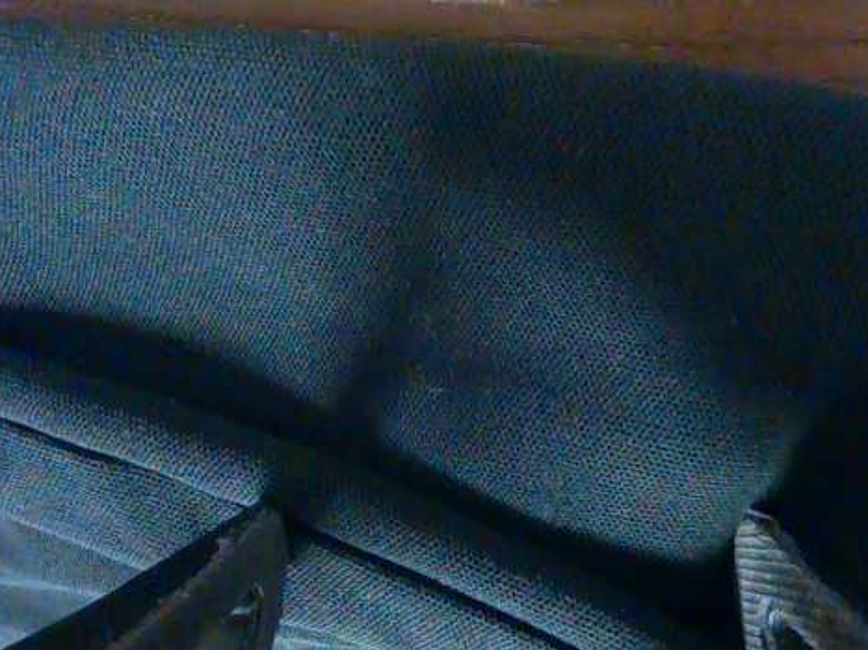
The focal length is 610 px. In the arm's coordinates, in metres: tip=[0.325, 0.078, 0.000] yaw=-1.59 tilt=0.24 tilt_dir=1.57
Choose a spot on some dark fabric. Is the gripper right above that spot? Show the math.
Dark fabric: pixel (519, 303)
Going straight down, the gripper lands at: (509, 552)
Gap right in the picture ~ -0.001 m
Gap up in the picture ~ 0.040 m
Picture right, in the arm's axes = (cos(yaw), sin(yaw)) = (cos(-1.59), sin(-1.59)) = (-0.019, -1.000)
Picture up, in the arm's axes = (-sin(yaw), cos(yaw)) = (1.000, -0.019)
Move = gap right * picture right + gap up * picture up = -0.001 * (-0.019, -1.000) + 0.040 * (1.000, -0.019) = (0.040, 0.000) m
Goal = tip + move = (0.325, 0.078) + (0.040, 0.000) = (0.365, 0.078) m
Distance to move = sqrt(0.040**2 + 0.000**2) = 0.040 m
Lined up (within 0.02 m)? 0.040 >= 0.02, so no
